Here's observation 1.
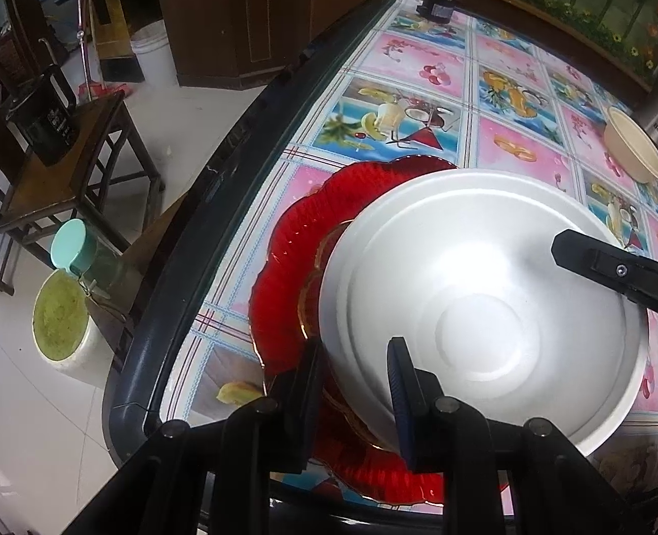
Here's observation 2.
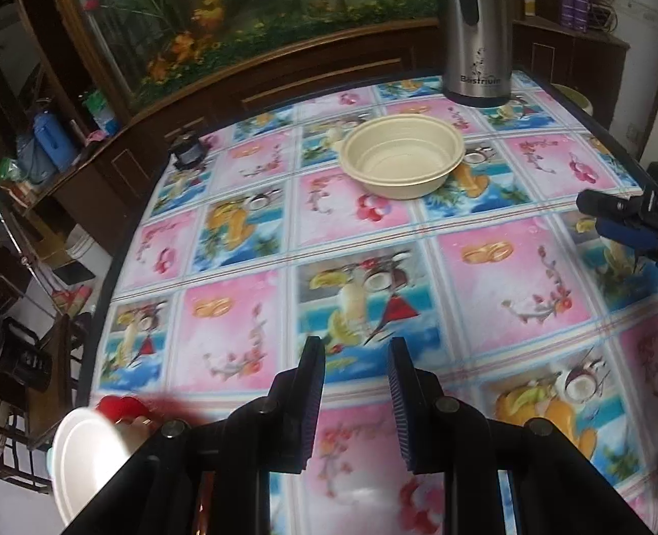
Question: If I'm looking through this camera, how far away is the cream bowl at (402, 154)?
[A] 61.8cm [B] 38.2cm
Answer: B

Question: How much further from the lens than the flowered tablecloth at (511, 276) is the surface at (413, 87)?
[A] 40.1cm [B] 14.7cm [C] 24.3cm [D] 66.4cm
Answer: C

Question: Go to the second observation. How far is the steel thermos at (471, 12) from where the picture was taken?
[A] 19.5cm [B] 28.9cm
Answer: B

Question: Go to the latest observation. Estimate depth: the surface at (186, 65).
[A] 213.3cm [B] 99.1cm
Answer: B

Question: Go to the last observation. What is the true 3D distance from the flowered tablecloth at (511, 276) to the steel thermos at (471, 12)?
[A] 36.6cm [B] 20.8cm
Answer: A

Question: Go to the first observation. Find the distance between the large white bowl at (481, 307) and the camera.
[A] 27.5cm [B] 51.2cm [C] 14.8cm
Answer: C

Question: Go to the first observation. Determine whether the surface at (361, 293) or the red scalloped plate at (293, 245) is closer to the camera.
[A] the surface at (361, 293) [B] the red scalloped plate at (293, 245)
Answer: A

